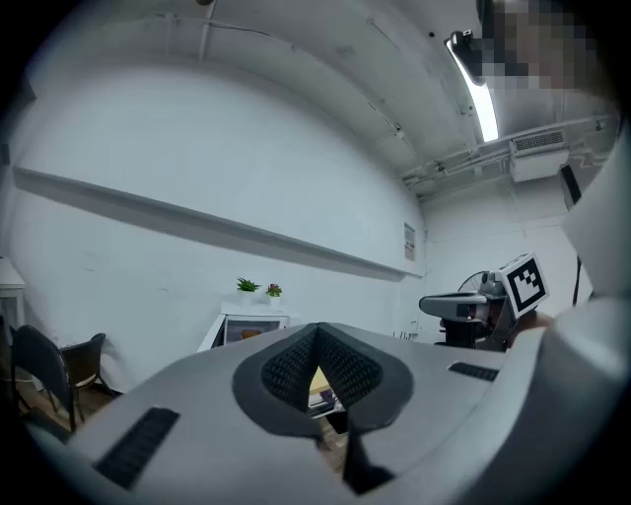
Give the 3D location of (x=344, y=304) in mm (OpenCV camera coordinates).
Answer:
(290, 527, 1447)

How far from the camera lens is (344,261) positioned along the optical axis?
148.9cm

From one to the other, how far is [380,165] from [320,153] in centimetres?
110.2

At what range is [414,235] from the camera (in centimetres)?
221.5

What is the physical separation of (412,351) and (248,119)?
1493 millimetres

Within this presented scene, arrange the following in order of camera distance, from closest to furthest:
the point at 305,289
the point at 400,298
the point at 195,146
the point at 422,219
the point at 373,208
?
1. the point at 195,146
2. the point at 305,289
3. the point at 373,208
4. the point at 400,298
5. the point at 422,219

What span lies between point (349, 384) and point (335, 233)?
3.963 feet

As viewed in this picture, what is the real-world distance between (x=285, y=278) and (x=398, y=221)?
173.5cm

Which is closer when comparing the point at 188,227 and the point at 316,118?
the point at 188,227

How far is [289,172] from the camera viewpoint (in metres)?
1.05

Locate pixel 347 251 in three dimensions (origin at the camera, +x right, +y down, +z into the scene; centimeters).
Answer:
(28.0, -1.2, 130.2)

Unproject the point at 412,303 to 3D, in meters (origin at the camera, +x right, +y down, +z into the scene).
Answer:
(1.681, 0.888, 2.253)

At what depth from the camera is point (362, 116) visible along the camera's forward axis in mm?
1393

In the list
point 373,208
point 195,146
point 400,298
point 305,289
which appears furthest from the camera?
point 400,298

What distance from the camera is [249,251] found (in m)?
1.01

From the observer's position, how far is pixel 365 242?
1.45 metres

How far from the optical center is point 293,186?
1058 millimetres

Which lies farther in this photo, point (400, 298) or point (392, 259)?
point (400, 298)

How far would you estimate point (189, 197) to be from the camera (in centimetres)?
68.0

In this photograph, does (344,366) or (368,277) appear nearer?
(344,366)

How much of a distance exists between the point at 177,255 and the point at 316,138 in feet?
4.99

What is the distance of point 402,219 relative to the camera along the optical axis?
2.01m

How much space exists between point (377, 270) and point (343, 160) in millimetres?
1347
